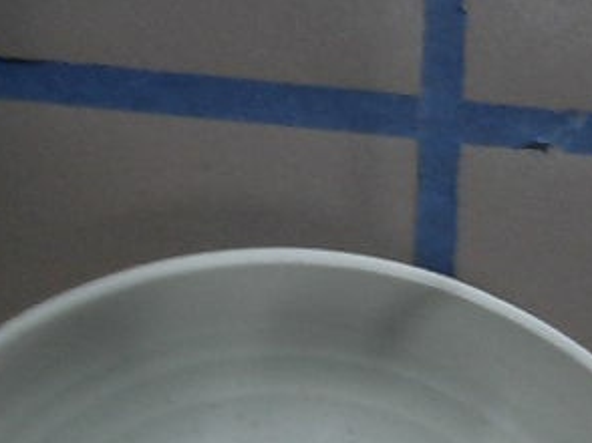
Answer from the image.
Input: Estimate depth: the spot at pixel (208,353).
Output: 190 millimetres
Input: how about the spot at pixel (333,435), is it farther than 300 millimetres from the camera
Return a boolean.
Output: False
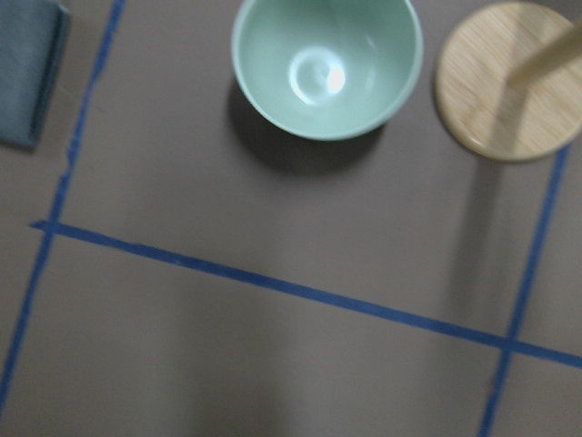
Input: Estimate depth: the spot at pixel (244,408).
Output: 363 millimetres
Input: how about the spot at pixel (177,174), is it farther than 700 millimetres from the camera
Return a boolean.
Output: False
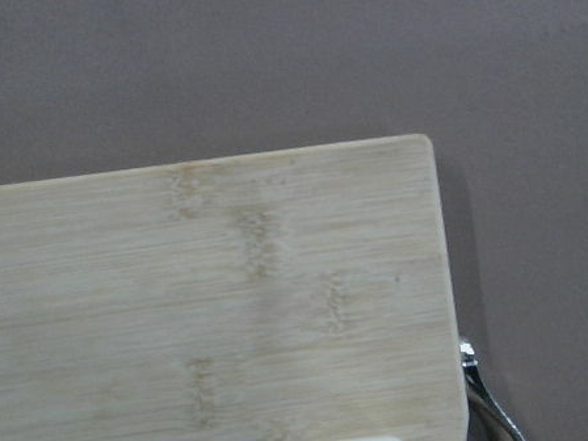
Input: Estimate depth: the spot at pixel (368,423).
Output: 164 millimetres
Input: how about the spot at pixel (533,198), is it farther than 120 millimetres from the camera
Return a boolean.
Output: True
